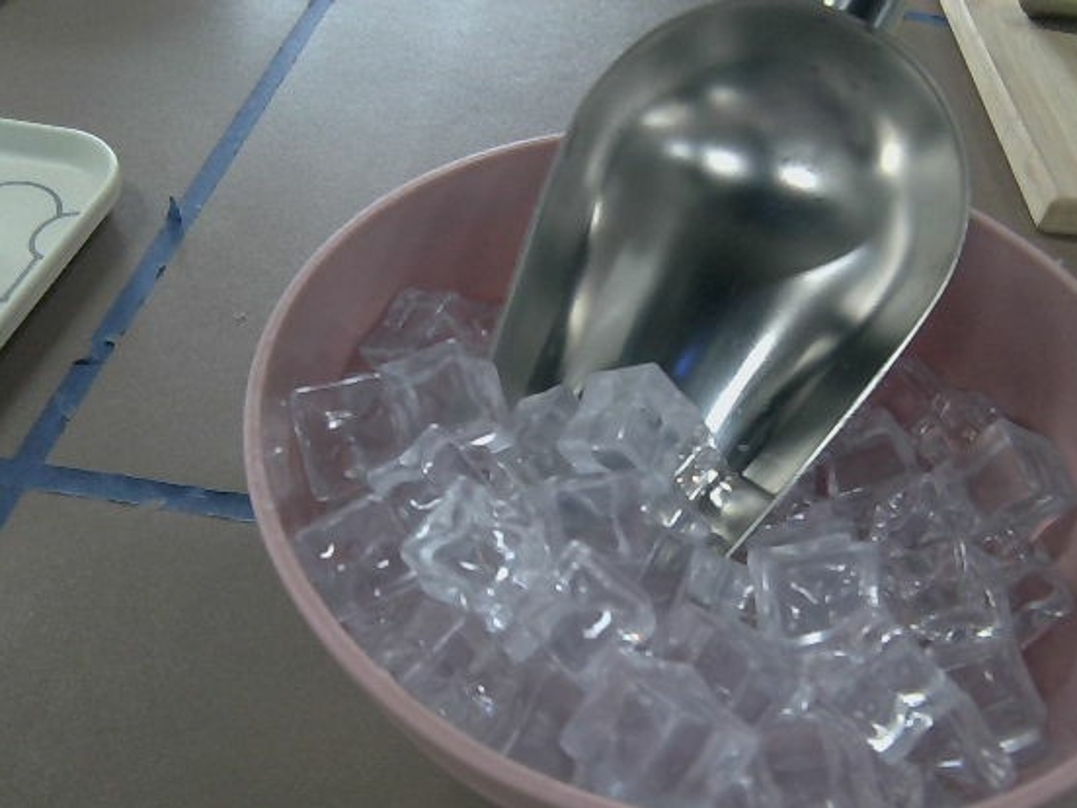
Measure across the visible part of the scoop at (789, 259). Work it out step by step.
Real size ≈ 9.8 cm
Edge pixels: (577, 111), (906, 340)
Size in the image = √((906 - 577)² + (340 - 111)²) = 401 px
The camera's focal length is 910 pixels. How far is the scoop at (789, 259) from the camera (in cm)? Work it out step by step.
Depth = focal length · real size / size in the image = 910 · 9.8 / 401 = 22.2 cm
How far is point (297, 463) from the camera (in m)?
0.195
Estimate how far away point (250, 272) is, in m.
0.343
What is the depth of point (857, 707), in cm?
18.7
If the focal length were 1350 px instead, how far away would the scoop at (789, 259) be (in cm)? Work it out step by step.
Depth = focal length · real size / size in the image = 1350 · 9.8 / 401 = 33.0 cm
